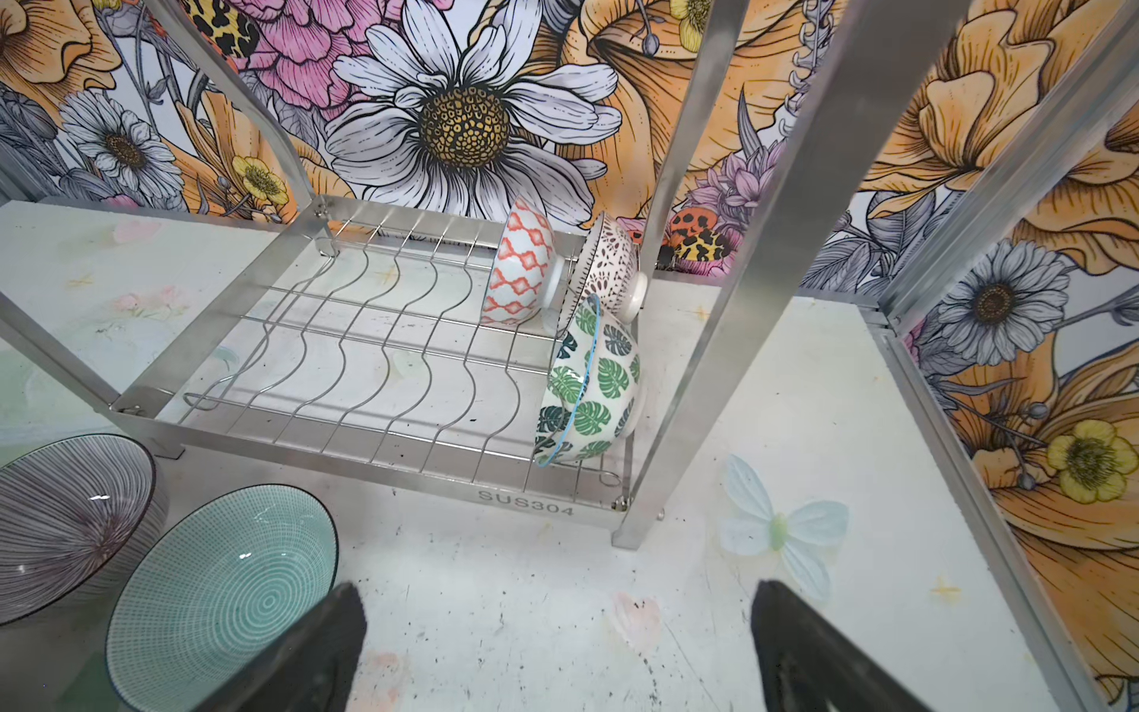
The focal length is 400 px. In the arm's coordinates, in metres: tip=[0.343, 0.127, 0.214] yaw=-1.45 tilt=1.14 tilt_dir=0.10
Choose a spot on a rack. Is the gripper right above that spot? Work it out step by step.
Rack: pixel (523, 502)
Spot straight below the gripper: (539, 676)
Gap right in the picture ≈ -0.015 m
Gap up in the picture ≈ 0.087 m
Picture right, in the arm's axes = (cos(yaw), sin(yaw)) = (cos(-1.45), sin(-1.45)) = (0.121, -0.993)
Picture up, in the arm's axes = (-sin(yaw), cos(yaw)) = (0.993, 0.121)
Move = gap right * picture right + gap up * picture up = -0.015 * (0.121, -0.993) + 0.087 * (0.993, 0.121) = (0.085, 0.025) m
Target = tip + move = (0.343, 0.127) + (0.085, 0.025) = (0.428, 0.152) m
Distance to move = sqrt(0.085^2 + 0.025^2) = 0.089 m
Lined up (within 0.02 m)? 0.089 >= 0.02, so no
